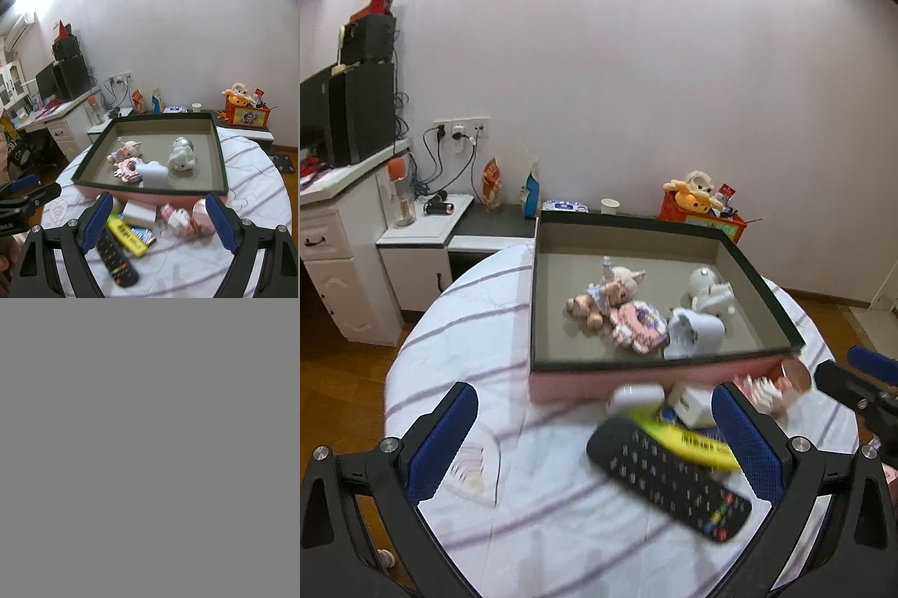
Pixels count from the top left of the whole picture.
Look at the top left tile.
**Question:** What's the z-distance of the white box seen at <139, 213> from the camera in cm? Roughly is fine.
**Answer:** 20 cm.

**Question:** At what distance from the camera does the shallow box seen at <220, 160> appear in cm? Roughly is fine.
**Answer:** 22 cm.

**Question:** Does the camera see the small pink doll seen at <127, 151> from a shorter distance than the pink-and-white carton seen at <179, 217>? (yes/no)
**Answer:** No.

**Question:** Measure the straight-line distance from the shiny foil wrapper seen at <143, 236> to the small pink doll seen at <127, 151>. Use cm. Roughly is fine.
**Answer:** 18 cm.

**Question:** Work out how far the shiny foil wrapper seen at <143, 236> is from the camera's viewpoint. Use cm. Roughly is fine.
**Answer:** 19 cm.

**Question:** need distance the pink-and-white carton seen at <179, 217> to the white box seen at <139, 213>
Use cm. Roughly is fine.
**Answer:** 6 cm.

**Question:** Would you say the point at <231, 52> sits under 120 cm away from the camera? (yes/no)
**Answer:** Yes.

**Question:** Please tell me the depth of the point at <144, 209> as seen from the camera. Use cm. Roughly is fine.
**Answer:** 21 cm.

